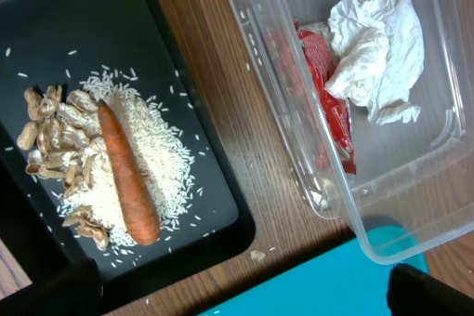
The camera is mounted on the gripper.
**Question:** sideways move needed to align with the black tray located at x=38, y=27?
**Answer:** Left 16.3 cm.

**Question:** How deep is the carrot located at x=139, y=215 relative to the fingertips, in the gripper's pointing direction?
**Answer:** 14.0 cm.

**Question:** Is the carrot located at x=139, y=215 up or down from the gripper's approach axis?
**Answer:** Down.

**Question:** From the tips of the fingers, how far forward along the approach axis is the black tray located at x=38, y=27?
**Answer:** 18.8 cm.

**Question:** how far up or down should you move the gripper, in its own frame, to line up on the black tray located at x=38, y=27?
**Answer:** Up 6.9 cm.

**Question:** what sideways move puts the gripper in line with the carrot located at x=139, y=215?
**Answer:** Left 8.9 cm.

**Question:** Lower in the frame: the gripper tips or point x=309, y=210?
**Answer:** The gripper tips.

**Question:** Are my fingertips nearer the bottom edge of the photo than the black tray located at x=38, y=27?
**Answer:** Yes.

